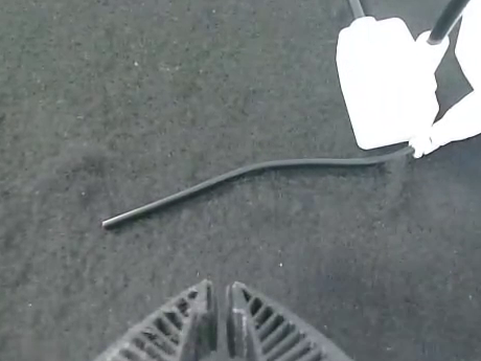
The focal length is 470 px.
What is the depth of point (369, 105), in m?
0.191
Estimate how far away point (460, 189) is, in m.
0.185
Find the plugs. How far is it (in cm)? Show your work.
Position in the image: (386, 79)
Endpoints: (377, 148), (397, 17)
Size in the image = sqrt((397 - 377)^2 + (148 - 17)^2) = 133 px
True size ≈ 5.1 cm
Distance from the camera = focal length * true size / size in the image = 470 * 5.1 / 133 = 18.0 cm
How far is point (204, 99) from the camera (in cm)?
21.0
